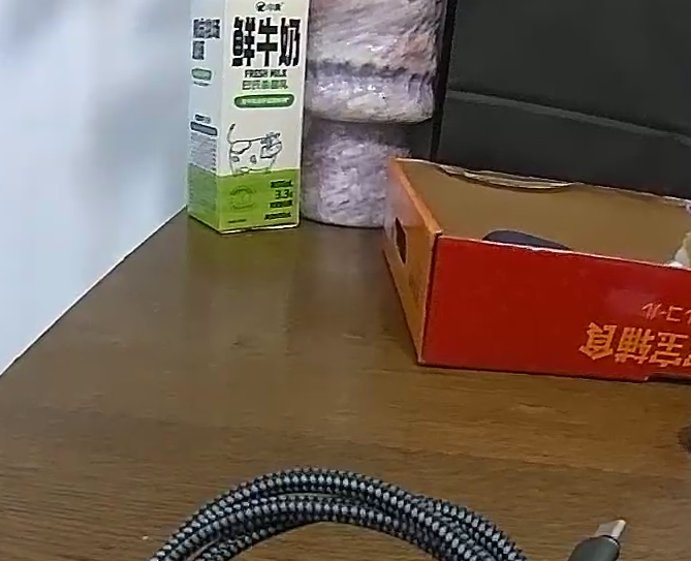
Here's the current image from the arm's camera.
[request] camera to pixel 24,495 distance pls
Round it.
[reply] 27 centimetres
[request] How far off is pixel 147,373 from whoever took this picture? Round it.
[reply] 37 centimetres
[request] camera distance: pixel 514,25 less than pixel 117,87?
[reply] yes
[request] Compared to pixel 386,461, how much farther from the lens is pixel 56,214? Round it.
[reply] 49 centimetres
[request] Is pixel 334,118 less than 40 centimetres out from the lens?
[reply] no
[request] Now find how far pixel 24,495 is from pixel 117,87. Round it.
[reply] 57 centimetres
